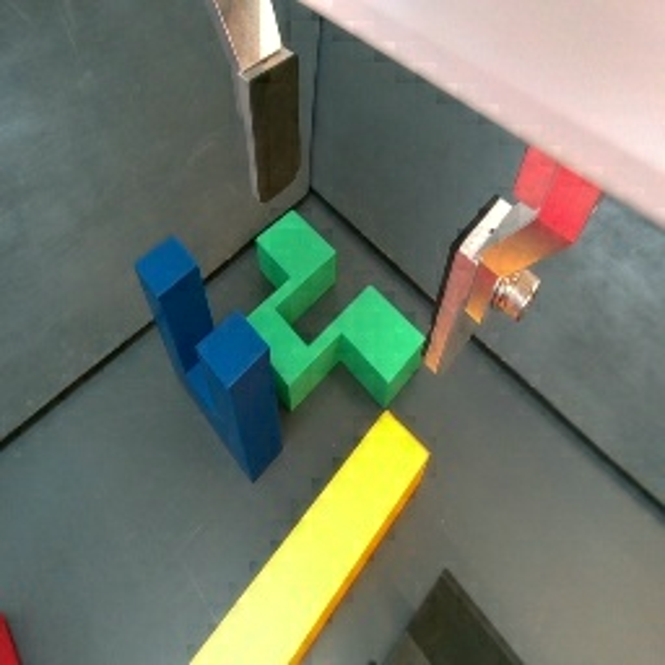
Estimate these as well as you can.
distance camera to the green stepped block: 324 millimetres.
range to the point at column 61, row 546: 275 millimetres.
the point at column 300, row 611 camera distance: 225 millimetres.
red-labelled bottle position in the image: Not found.
